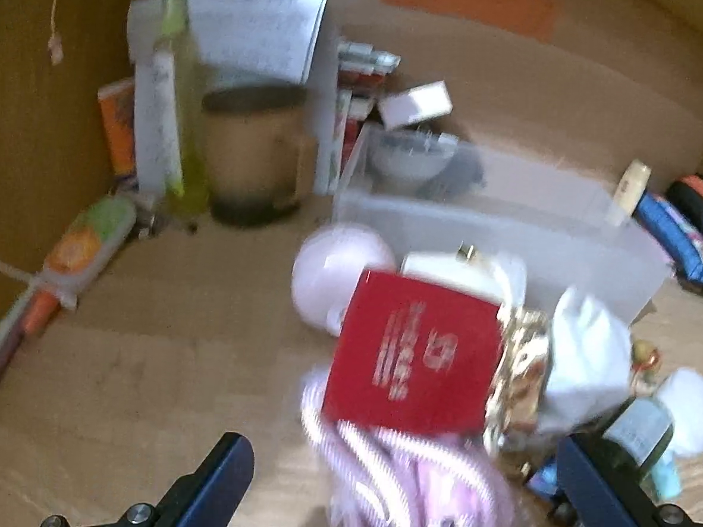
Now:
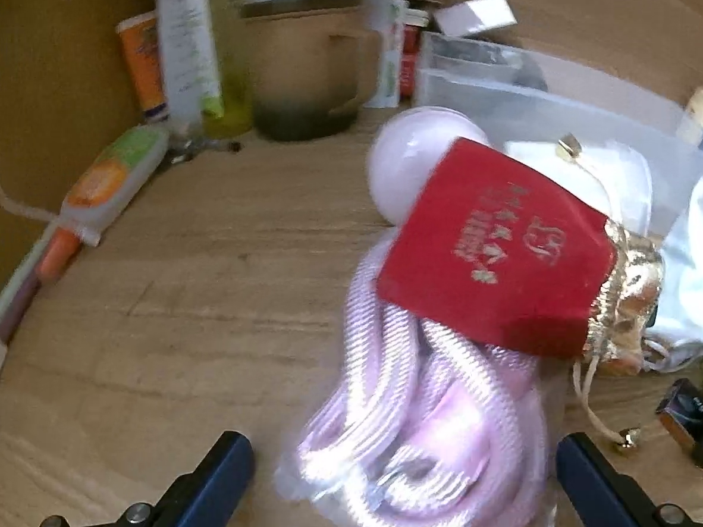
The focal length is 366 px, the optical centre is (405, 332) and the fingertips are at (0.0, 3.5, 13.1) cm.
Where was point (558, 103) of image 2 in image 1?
[460, 219]
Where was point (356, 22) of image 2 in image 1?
[299, 124]
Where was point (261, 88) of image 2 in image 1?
[215, 180]
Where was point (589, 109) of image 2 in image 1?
[488, 220]
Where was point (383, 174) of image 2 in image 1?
[304, 285]
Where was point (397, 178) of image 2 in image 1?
[316, 288]
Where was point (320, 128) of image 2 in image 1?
[266, 217]
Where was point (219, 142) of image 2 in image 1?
[179, 221]
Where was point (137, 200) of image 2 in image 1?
[108, 271]
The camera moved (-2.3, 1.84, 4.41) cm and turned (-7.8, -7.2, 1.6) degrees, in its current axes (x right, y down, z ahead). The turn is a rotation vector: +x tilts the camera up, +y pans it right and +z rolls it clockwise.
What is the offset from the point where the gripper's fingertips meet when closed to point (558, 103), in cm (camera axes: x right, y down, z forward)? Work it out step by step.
In image 1: (460, 219)
Lens distortion: too large to triangulate
Depth ≈ 14.2 cm
Right of the camera ≈ 7.5 cm
Down from the camera ≈ -11.2 cm
From the fingertips = (right, down, depth) - fingertips = (7.5, -11.2, 14.2) - (0.0, 3.5, 13.1) = (7.5, -14.7, 1.1) cm
Would closing now pinch that exact spot? no
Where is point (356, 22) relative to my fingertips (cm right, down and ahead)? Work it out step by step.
In image 1: (299, 124)
Lens distortion: too large to triangulate
Depth ≈ 17.8 cm
Right of the camera ≈ -3.3 cm
Down from the camera ≈ -20.8 cm
From the fingertips = (right, down, depth) - fingertips = (-3.3, -20.8, 17.8) - (0.0, 3.5, 13.1) = (-3.3, -24.3, 4.7) cm
Would closing now pinch that exact spot? no
